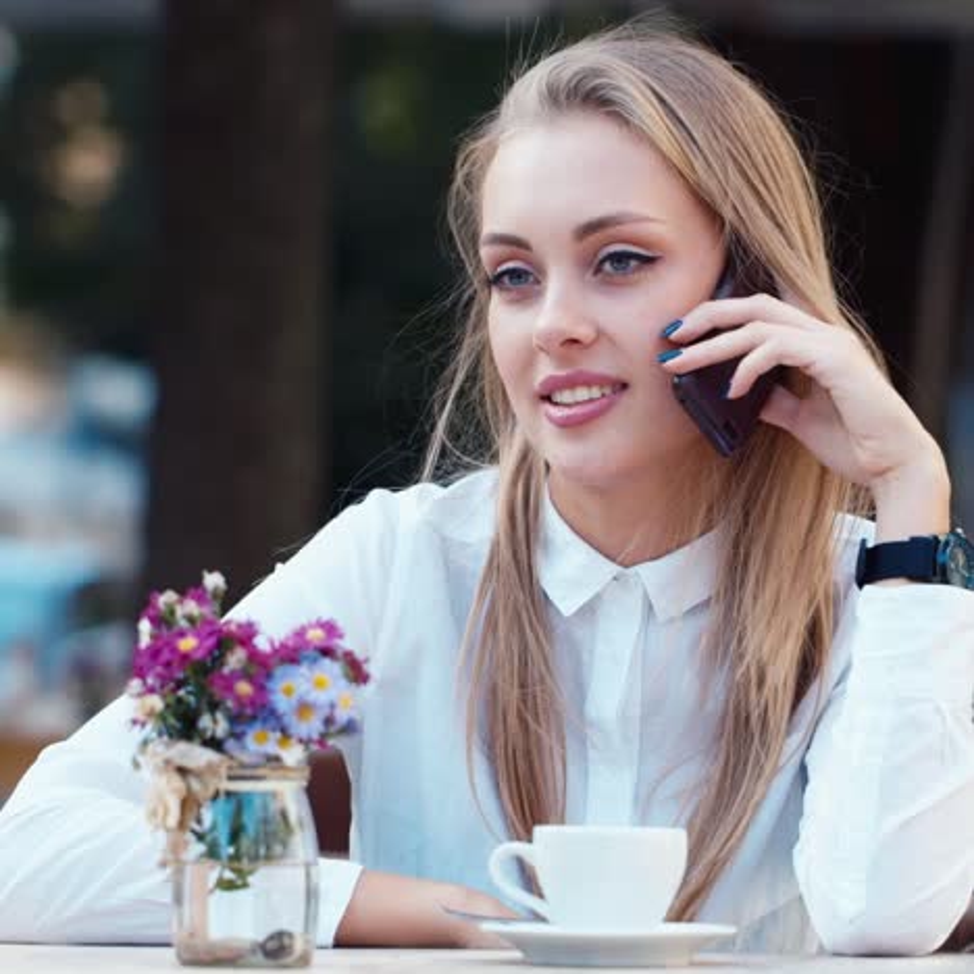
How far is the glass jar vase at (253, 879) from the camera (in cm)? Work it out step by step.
Edge pixels: (244, 769), (244, 967)
True size ≈ 8.2 cm
Apparent size = 967 - 769 = 198 px
Focal length ≈ 5750 px
Distance from the camera = focal length × true size / apparent size = 5750 × 8.2 / 198 = 238.1 cm
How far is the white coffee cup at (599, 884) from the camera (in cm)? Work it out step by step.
Edge pixels: (488, 867), (686, 867)
True size ≈ 8.5 cm
Apparent size = 686 - 488 = 198 px
Distance from the camera = focal length × true size / apparent size = 5750 × 8.5 / 198 = 246.8 cm
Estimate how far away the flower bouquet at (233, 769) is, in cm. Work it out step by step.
Edge pixels: (250, 621), (181, 965)
True size ≈ 14.6 cm
Apparent size = √((250 - 181)² + (965 - 621)²) = 351 px
Distance from the camera = focal length × true size / apparent size = 5750 × 14.6 / 351 = 239.2 cm
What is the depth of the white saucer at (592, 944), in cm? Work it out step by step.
Edge pixels: (481, 928), (736, 930)
True size ≈ 10.9 cm
Apparent size = √((736 - 481)² + (930 - 928)²) = 255 px
Distance from the camera = focal length × true size / apparent size = 5750 × 10.9 / 255 = 245.8 cm
